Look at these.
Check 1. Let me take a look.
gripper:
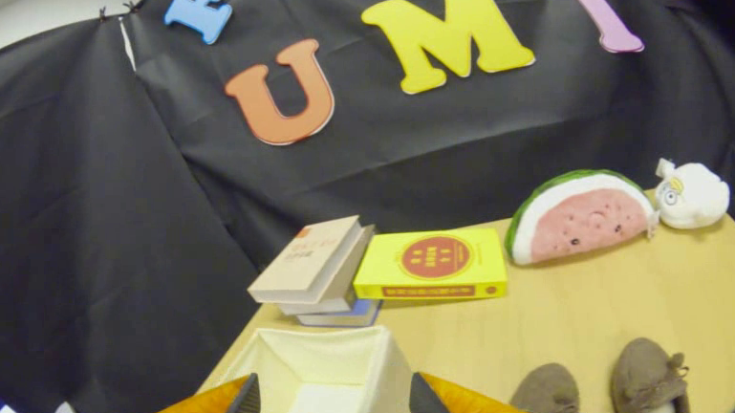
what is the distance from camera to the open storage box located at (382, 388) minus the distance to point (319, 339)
-0.087m.
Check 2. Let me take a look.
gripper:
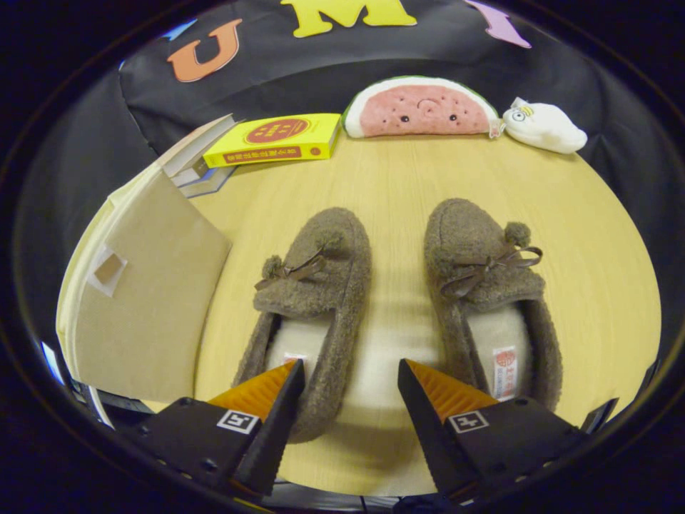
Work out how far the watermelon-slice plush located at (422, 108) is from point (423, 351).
0.419m.
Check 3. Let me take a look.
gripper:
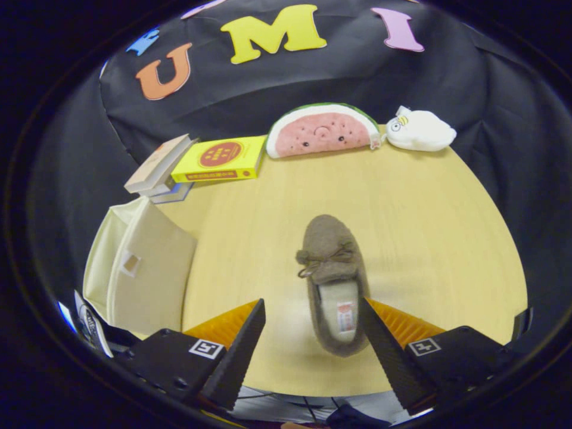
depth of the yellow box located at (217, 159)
0.500m.
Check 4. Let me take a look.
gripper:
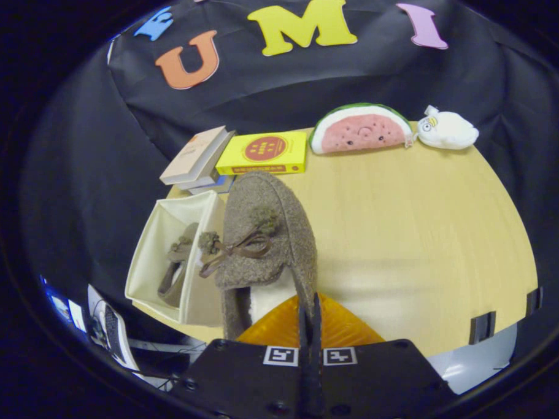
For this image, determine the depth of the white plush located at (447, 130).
0.357m.
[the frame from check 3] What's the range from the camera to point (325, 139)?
0.434m.
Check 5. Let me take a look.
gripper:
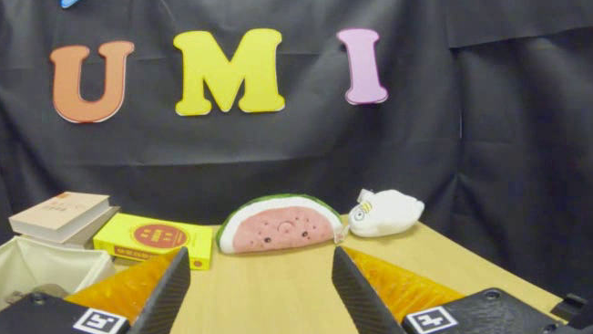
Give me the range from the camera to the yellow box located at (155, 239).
0.587m.
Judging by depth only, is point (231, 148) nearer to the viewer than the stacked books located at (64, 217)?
No.
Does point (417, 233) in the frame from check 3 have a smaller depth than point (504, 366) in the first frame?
Yes.
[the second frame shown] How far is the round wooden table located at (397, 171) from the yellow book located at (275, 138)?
0.241m.
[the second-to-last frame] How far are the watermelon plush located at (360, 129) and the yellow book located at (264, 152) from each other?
0.287m.
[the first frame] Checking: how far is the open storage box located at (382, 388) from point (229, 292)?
0.931m.
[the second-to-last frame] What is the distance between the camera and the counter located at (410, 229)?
0.334m.
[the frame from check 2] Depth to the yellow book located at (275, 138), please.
0.364m.
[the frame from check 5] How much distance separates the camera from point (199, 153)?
0.903m.
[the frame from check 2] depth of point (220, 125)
0.442m.
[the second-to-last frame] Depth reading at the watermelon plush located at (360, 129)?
0.455m.
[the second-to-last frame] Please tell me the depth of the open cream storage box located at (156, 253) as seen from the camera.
0.388m.
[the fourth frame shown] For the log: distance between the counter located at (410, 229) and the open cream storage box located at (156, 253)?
0.565m.
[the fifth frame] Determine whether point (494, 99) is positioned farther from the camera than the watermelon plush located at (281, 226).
Yes.
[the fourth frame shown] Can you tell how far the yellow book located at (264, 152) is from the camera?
0.569m.
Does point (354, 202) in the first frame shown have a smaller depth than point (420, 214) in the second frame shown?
No.
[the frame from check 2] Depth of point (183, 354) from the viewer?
0.184m.
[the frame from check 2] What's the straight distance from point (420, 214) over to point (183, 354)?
0.328m.
